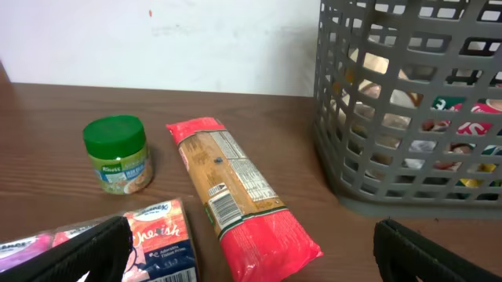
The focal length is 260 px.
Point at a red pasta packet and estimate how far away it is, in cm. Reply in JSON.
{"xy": [269, 247], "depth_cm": 23.9}
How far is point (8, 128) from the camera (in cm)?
44.1
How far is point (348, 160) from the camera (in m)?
0.31
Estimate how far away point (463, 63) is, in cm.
19.1
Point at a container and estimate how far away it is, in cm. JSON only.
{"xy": [114, 133], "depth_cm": 29.0}
